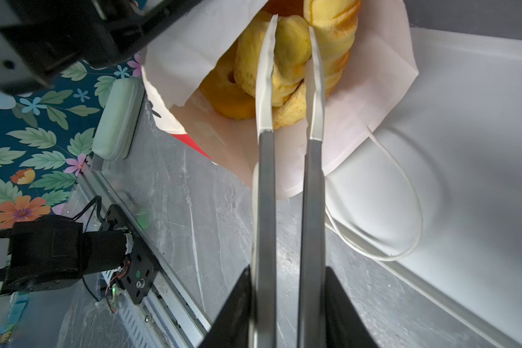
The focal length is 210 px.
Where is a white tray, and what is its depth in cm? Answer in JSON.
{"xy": [492, 139], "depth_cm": 18.7}
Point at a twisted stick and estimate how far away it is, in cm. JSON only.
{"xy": [333, 5], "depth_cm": 12.9}
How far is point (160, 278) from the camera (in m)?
0.34
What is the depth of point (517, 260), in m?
0.17
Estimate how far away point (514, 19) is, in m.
0.20
